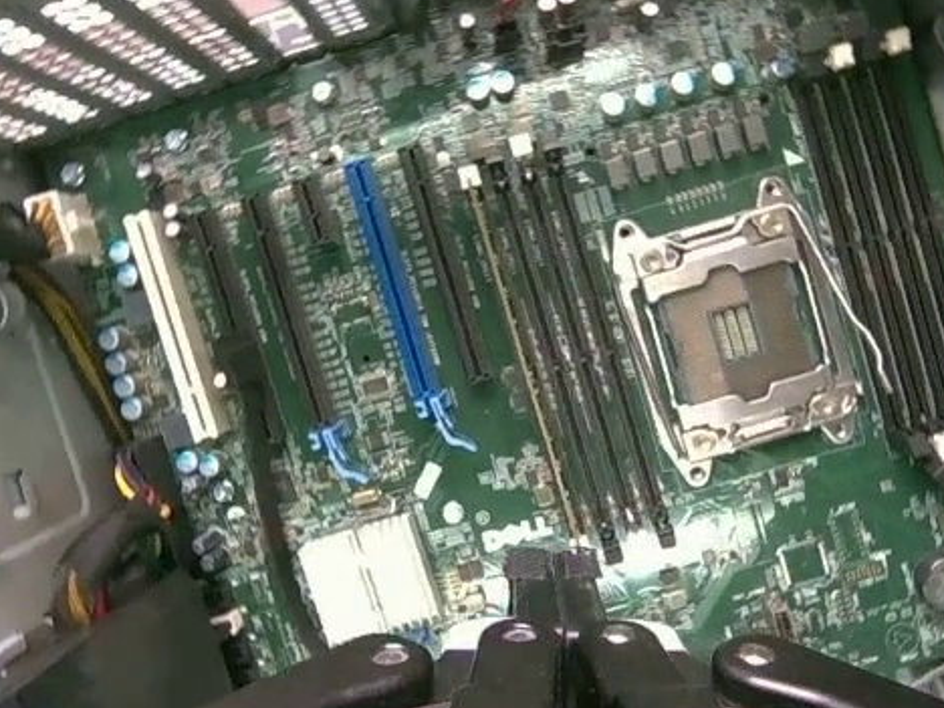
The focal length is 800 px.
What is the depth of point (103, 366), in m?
0.298
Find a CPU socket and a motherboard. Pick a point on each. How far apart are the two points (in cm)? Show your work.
CPU socket: pixel (731, 301), depth ~ 29.3 cm
Motherboard: pixel (587, 263), depth ~ 29.3 cm
Gap in the image plane ~ 5.5 cm
Depth gap = 29.3 - 29.3 = 0.0 cm
Total distance = sqrt(gap in the image plane**2 + depth gap**2) = sqrt(5.5**2 + 0.0**2) = 5.5 cm
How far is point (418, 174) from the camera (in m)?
0.288
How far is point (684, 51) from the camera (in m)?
0.292
